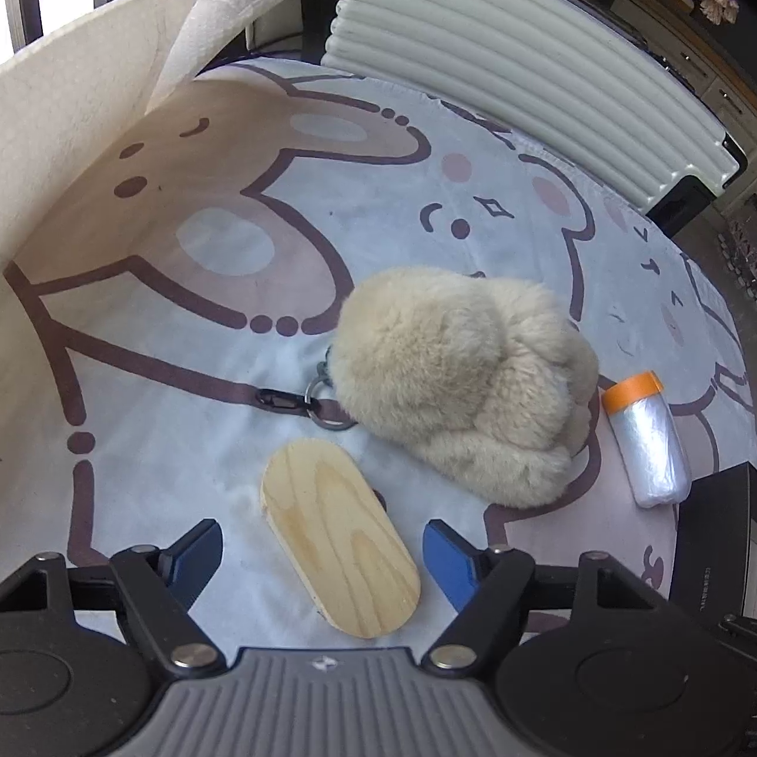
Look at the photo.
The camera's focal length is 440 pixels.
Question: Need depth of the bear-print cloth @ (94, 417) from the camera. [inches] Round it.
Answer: The depth is 8 inches.

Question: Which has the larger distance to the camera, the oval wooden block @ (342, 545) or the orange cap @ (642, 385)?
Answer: The orange cap is further away.

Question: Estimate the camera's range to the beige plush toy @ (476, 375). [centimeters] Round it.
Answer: I'd say 17 centimeters.

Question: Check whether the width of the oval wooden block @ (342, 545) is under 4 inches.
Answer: Yes.

